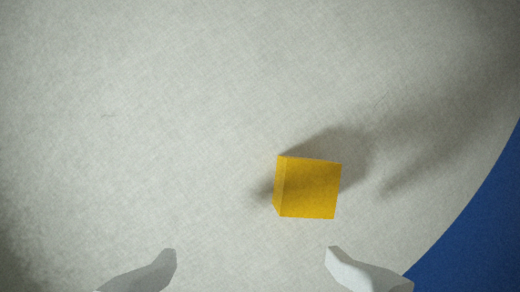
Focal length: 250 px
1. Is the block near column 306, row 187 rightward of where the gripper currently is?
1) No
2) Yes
2) Yes
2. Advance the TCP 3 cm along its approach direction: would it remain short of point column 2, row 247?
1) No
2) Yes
2) Yes
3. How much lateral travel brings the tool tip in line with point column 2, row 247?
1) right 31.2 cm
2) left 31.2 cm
2) left 31.2 cm
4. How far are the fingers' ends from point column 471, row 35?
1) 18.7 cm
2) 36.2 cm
2) 36.2 cm
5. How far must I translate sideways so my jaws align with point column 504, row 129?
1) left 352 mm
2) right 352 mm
2) right 352 mm
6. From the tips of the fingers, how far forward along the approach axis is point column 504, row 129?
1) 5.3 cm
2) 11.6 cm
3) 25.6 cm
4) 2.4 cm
1) 5.3 cm
